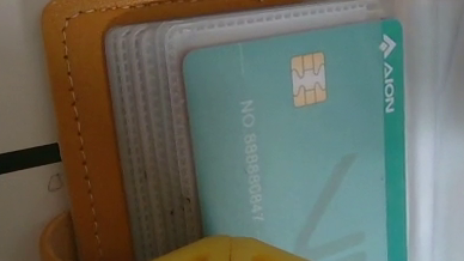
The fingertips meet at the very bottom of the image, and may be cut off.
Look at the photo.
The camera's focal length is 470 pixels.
If we only count the gripper's forward direction, how far is the teal credit card at (295, 114) from the fingertips? Round it.

2 cm.

Does the teal credit card at (295, 114) sit on the left-hand side of the gripper in this picture?

No.

Check the wrist cam and decide if the hand goes up or down to aim at the teal credit card at (295, 114).

Up.

